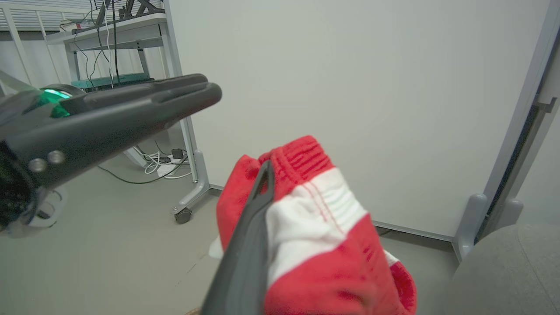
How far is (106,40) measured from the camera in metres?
1.074

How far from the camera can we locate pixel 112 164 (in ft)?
4.593

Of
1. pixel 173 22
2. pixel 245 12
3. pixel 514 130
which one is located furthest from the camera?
pixel 173 22

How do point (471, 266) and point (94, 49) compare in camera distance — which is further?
point (94, 49)

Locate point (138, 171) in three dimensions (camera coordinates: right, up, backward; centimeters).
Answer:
(-85.4, -9.1, -129.3)

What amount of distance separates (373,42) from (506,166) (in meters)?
0.457

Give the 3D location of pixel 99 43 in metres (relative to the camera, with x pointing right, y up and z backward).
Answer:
(-0.985, 0.627, -1.134)

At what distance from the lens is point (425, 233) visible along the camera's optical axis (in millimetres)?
664

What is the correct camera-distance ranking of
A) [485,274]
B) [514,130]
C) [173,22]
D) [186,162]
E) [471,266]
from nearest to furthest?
[485,274], [471,266], [514,130], [173,22], [186,162]

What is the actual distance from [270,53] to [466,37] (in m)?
0.474

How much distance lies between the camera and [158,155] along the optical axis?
1.386 metres

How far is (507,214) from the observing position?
0.542m

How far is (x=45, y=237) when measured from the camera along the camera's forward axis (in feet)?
2.673

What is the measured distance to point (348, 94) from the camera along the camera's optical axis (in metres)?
0.589

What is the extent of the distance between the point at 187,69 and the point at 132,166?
0.920 m

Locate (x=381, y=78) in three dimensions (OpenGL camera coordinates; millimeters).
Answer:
(268, 199, -542)

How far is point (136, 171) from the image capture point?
1293mm

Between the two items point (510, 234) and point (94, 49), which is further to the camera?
point (94, 49)

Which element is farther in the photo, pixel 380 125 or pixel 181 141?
pixel 181 141

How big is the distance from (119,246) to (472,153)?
115.8 centimetres

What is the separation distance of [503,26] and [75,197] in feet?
5.660

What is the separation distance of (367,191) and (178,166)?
1.090 m

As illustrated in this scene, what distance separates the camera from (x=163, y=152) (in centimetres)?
157.9
